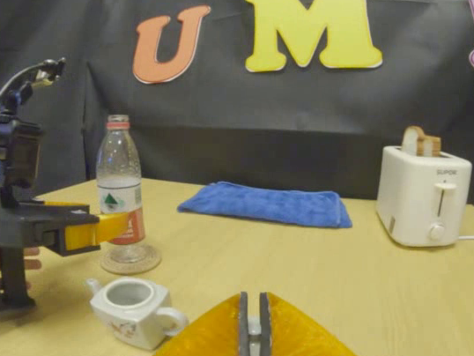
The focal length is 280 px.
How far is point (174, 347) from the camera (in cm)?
8.2
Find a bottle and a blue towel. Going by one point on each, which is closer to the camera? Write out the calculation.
Bottle: at (131, 255), depth ~ 36.8 cm
Blue towel: at (225, 198), depth ~ 62.4 cm
Comparison: 36.8 < 62.4
Answer: bottle
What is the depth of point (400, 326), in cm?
21.7
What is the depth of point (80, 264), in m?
0.332
